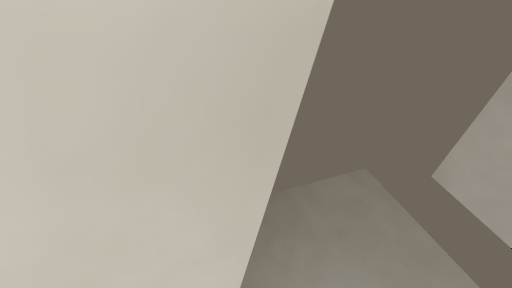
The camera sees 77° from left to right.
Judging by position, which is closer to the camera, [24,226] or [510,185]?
[24,226]

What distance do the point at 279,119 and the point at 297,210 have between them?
154.1cm

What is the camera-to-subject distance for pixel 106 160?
0.612 ft

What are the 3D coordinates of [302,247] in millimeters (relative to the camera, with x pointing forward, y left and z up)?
(1545, -223, -497)

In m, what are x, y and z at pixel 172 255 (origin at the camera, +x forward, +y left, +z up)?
(0.286, 0.074, -0.099)

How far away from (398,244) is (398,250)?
38 mm

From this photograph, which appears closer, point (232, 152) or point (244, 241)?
point (232, 152)

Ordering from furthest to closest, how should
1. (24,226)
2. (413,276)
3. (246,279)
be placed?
(413,276) → (246,279) → (24,226)

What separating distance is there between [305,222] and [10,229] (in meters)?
1.569

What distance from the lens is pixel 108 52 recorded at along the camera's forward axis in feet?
0.484

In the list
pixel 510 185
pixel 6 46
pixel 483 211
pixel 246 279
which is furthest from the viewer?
pixel 483 211

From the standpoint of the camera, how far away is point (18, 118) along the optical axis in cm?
14.9

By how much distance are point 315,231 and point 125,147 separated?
1.557m

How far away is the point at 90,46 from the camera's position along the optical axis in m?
0.142

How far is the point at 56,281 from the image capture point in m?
0.238

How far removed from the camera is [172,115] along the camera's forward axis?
18.7 centimetres

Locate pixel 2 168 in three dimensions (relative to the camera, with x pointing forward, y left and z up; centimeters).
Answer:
(16.1, 12.7, -1.2)

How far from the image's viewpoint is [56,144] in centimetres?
16.6

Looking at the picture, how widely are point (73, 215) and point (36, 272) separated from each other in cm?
5.9

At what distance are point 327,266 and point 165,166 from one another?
1.449 m

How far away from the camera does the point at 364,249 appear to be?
1.604 metres

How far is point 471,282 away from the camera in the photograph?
5.162 ft

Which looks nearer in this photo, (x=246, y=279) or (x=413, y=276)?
(x=246, y=279)
